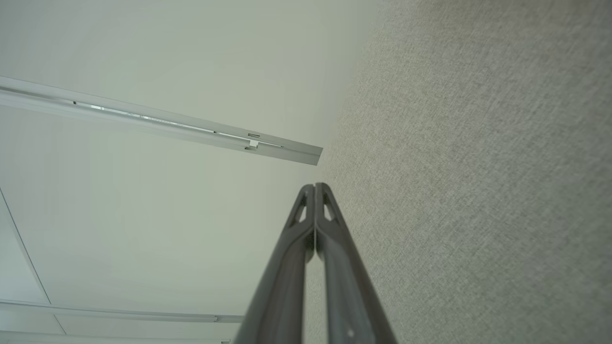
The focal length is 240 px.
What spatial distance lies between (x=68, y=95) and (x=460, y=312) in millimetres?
900

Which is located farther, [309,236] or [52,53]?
[52,53]

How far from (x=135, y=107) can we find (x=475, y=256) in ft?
2.649

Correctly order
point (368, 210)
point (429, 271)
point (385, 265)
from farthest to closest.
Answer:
point (368, 210) > point (385, 265) > point (429, 271)

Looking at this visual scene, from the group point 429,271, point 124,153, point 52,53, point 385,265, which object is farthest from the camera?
point 124,153

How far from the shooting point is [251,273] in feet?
3.635

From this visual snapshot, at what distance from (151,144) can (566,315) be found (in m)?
0.863

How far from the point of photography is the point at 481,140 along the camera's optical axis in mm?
142

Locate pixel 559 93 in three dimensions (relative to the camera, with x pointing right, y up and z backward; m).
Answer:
(0.122, 0.038, -0.109)

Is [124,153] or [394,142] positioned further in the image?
[124,153]

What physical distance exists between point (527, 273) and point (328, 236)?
0.357ft

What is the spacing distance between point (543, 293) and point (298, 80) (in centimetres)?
65.6

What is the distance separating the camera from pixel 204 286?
1116mm

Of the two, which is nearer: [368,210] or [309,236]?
[309,236]

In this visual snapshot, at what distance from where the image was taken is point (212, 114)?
69.2 cm

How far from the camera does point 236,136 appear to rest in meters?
0.735

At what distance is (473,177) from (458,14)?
0.130 m

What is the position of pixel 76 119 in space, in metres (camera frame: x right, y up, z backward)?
(-0.642, 0.147, -0.646)

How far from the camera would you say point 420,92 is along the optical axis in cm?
20.1

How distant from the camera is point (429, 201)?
170mm

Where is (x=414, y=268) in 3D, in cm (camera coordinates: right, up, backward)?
(7.9, -7.0, -17.2)

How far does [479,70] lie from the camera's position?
151 millimetres

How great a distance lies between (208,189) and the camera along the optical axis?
827mm
